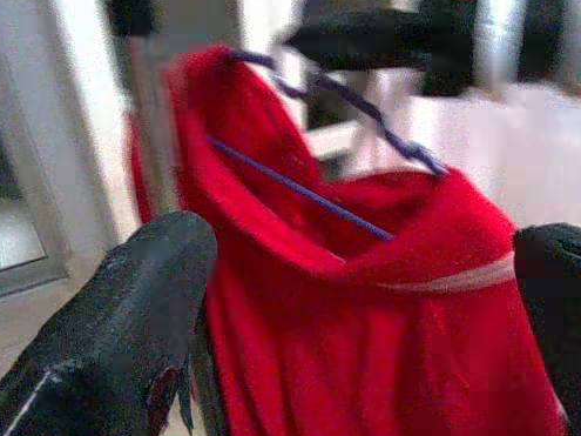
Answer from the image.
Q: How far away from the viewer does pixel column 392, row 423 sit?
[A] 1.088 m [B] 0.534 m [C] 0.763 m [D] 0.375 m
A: D
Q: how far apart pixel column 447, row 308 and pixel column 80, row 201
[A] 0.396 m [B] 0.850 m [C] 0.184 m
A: B
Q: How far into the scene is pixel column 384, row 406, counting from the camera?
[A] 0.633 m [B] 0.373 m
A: B
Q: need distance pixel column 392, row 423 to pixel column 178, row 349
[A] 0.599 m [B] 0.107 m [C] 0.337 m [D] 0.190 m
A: C
